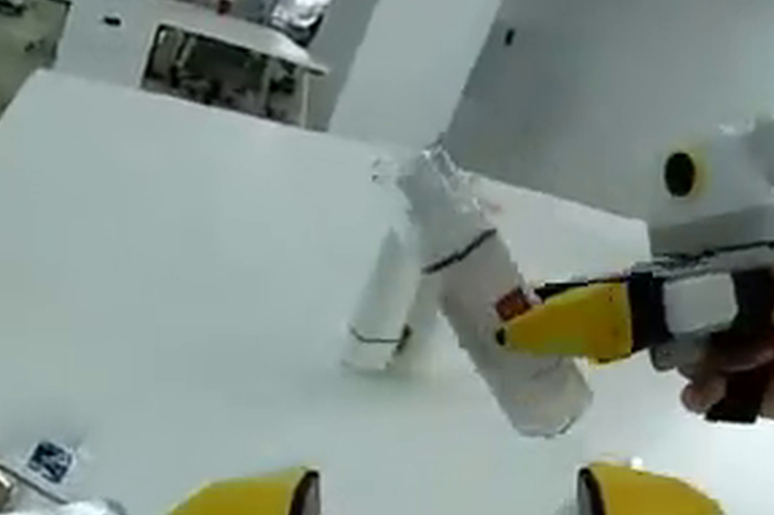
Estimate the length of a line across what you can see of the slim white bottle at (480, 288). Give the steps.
True span ≈ 12.0 cm
Opposite edges: (407, 163), (563, 431)
Span in pixels = sqrt((563 - 407)^2 + (431 - 163)^2) = 310 px
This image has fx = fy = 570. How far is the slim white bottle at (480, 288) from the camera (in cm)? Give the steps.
Depth = focal length * true span / span in pixels = 570 * 12.0 / 310 = 22.1 cm
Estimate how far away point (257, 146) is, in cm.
92.4
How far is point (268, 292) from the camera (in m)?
0.519
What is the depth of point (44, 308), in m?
0.345
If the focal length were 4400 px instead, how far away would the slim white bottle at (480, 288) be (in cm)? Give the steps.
Depth = focal length * true span / span in pixels = 4400 * 12.0 / 310 = 170.3 cm
